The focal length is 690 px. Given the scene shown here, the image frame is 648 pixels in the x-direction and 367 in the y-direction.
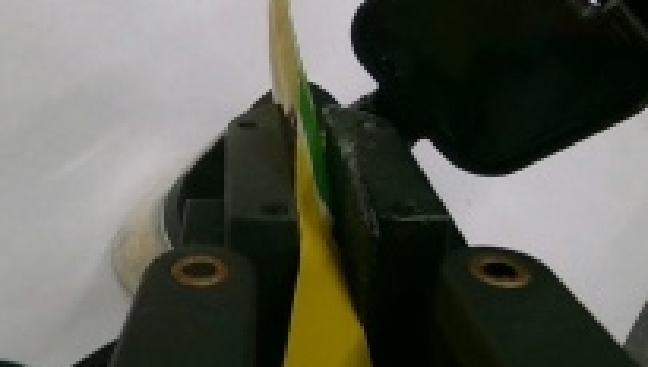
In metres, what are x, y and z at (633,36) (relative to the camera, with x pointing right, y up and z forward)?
(0.080, 0.039, 0.188)

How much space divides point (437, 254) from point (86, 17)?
236 mm

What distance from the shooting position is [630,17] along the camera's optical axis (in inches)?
7.40

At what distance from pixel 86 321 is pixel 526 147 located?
6.47 inches

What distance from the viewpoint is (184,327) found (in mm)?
66

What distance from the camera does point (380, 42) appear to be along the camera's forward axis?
221 millimetres

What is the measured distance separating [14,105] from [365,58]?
0.447ft

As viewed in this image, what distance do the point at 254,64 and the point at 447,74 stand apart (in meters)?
0.122

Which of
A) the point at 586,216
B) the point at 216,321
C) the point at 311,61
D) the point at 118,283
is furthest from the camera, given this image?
the point at 586,216

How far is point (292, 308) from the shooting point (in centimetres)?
8.6

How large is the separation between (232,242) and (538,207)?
0.321 m

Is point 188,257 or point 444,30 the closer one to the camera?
point 188,257

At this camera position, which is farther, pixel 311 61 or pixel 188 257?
pixel 311 61

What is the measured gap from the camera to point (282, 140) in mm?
120

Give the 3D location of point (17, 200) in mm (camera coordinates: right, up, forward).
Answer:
(-115, -7, 244)

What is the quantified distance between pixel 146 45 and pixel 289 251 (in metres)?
0.225

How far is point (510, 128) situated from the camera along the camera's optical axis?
0.218 metres

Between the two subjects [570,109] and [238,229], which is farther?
[570,109]

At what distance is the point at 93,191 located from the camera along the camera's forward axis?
0.856ft

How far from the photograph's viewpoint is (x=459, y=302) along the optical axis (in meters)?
0.073

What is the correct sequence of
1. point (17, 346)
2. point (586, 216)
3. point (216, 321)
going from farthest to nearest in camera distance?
point (586, 216), point (17, 346), point (216, 321)

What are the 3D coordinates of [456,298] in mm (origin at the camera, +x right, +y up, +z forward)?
(13, -12, 74)

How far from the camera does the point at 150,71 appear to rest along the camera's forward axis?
0.286 m
